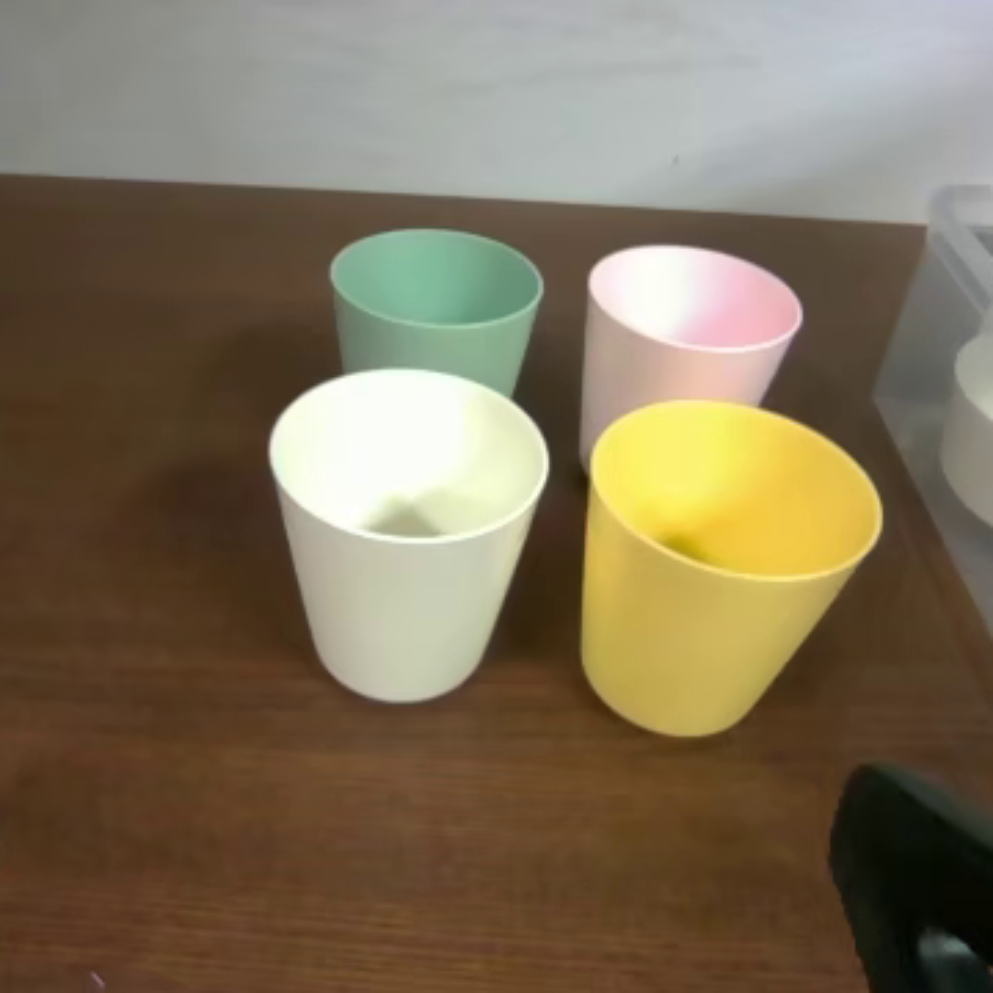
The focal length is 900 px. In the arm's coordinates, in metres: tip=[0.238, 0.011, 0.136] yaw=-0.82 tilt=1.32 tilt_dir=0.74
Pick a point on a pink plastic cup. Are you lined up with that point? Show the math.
Pink plastic cup: at (693, 315)
Spot straight below the gripper: below the picture
Gap right in the picture: about 0.114 m
Gap up in the picture: about 0.274 m
Picture right, in the arm's axes = (cos(yaw), sin(yaw)) = (cos(-0.82), sin(-0.82)) = (0.682, -0.731)
Picture up, in the arm's axes = (-sin(yaw), cos(yaw)) = (0.731, 0.682)
Move = gap right * picture right + gap up * picture up = 0.114 * (0.682, -0.731) + 0.274 * (0.731, 0.682) = (0.278, 0.104) m
New position = tip + move = (0.238, 0.011) + (0.278, 0.104) = (0.516, 0.115) m
Distance to move = sqrt(0.278^2 + 0.104^2) = 0.297 m
Lined up (within 0.02 m)? 0.297 >= 0.02, so no
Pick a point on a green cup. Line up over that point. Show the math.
Green cup: at (434, 288)
Spot straight below the gripper: below the picture
Gap right in the picture: about 0.010 m
Gap up in the picture: about 0.285 m
Picture right, in the arm's axes = (cos(yaw), sin(yaw)) = (cos(-0.82), sin(-0.82)) = (0.682, -0.731)
Picture up, in the arm's axes = (-sin(yaw), cos(yaw)) = (0.731, 0.682)
Move = gap right * picture right + gap up * picture up = 0.010 * (0.682, -0.731) + 0.285 * (0.731, 0.682) = (0.215, 0.187) m
New position = tip + move = (0.238, 0.011) + (0.215, 0.187) = (0.453, 0.198) m
Distance to move = sqrt(0.215^2 + 0.187^2) = 0.285 m
Lined up before the move (within 0.02 m)? 0.285 >= 0.02, so no
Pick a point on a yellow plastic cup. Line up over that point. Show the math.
Yellow plastic cup: at (735, 506)
Spot straight below the gripper: below the picture
Gap right in the picture: about 0.107 m
Gap up in the picture: about 0.169 m
Picture right, in the arm's axes = (cos(yaw), sin(yaw)) = (cos(-0.82), sin(-0.82)) = (0.682, -0.731)
Picture up, in the arm's axes = (-sin(yaw), cos(yaw)) = (0.731, 0.682)
Move = gap right * picture right + gap up * picture up = 0.107 * (0.682, -0.731) + 0.169 * (0.731, 0.682) = (0.197, 0.037) m
New position = tip + move = (0.238, 0.011) + (0.197, 0.037) = (0.435, 0.048) m
Distance to move = sqrt(0.197^2 + 0.037^2) = 0.200 m
Lined up before the move (within 0.02 m)? 0.200 >= 0.02, so no
